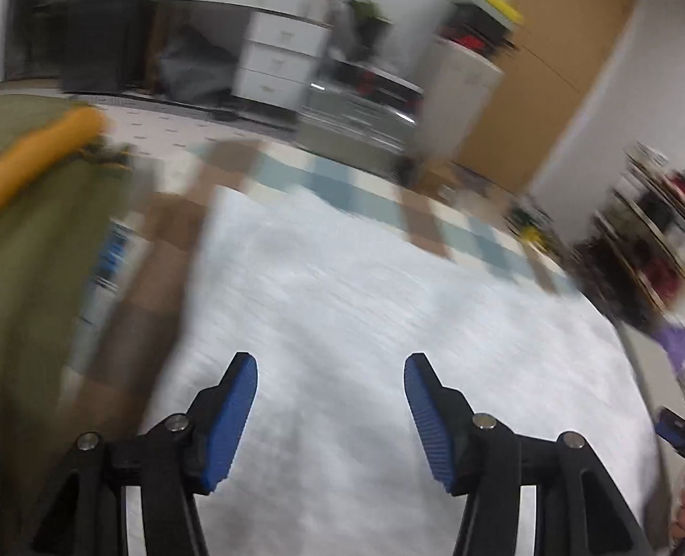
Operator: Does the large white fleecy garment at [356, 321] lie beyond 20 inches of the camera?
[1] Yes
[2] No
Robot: 2
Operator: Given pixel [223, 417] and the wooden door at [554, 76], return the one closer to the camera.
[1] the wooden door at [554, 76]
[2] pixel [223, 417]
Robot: 2
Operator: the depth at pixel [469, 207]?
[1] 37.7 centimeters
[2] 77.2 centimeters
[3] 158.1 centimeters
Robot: 3
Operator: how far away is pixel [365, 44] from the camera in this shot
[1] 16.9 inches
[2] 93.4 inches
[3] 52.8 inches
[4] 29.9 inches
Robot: 3
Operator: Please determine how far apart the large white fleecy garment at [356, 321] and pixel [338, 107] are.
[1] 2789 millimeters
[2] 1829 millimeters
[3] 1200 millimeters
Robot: 3
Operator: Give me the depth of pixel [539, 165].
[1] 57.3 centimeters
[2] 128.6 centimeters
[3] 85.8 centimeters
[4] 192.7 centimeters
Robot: 4
